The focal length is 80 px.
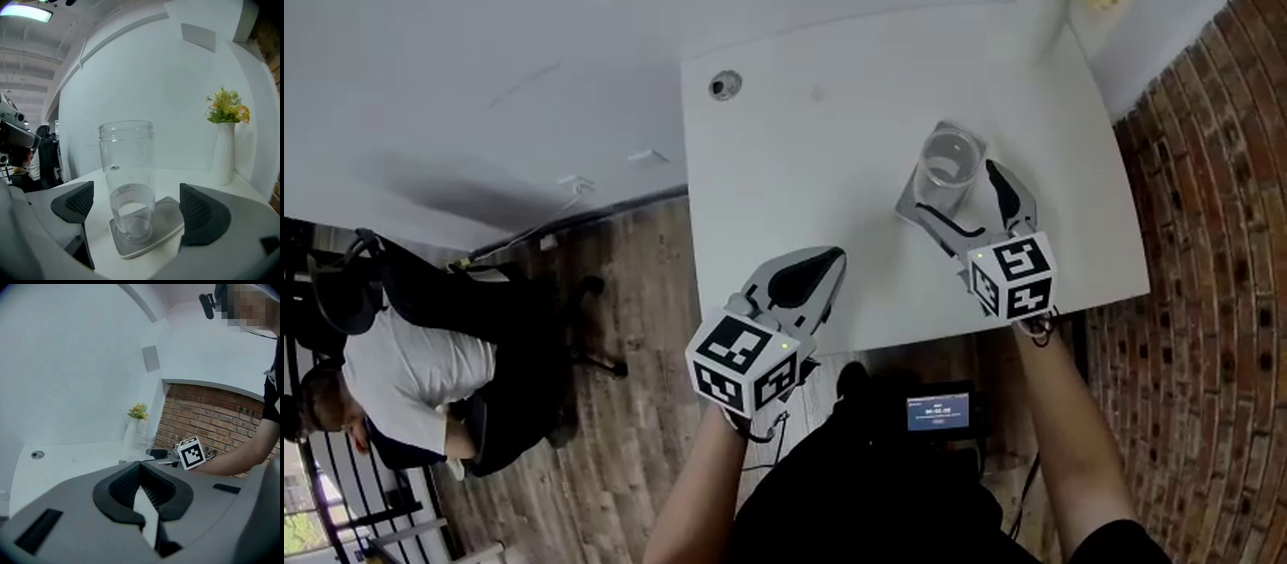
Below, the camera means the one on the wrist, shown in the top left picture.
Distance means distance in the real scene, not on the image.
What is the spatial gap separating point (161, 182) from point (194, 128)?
314 millimetres

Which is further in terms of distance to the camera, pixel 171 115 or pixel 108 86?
pixel 108 86

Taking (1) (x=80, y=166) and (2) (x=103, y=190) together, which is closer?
(2) (x=103, y=190)

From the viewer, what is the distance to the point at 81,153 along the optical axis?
2.905 ft

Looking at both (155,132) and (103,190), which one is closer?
(103,190)

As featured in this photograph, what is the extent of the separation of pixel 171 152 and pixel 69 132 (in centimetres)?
137.9

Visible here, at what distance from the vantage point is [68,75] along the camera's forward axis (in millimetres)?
954

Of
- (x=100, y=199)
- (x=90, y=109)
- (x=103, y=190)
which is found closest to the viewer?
(x=100, y=199)

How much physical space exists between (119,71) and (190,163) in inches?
32.69

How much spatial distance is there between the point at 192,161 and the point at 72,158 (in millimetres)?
1491

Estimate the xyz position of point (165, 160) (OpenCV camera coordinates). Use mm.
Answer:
(150, 120, 470)

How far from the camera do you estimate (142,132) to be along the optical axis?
0.089m

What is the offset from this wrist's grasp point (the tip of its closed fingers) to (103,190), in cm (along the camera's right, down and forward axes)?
(-13.9, 16.2, 19.3)

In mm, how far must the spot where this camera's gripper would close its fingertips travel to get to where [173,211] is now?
171

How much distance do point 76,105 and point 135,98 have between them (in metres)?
0.888

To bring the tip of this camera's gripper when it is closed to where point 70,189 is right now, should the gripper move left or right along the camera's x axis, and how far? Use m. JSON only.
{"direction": "left", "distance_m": 0.047}

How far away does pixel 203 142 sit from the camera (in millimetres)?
369

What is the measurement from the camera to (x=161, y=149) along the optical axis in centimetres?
47.6

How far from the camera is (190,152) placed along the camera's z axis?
0.406 meters

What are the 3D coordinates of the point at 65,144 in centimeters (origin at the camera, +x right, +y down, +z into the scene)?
(-132.7, 7.0, 114.8)

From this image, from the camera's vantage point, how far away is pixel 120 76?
0.550 m

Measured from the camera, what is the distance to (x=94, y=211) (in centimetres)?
18.2

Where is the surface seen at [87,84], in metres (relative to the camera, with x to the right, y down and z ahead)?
(-0.606, -0.655, 0.749)

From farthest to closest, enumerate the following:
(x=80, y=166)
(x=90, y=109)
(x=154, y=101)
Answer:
(x=80, y=166), (x=90, y=109), (x=154, y=101)

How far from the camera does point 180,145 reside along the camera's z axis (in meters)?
0.426

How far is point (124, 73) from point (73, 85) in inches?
41.46

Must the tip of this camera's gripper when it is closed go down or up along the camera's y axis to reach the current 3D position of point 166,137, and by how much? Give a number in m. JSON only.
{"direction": "up", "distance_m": 0.065}
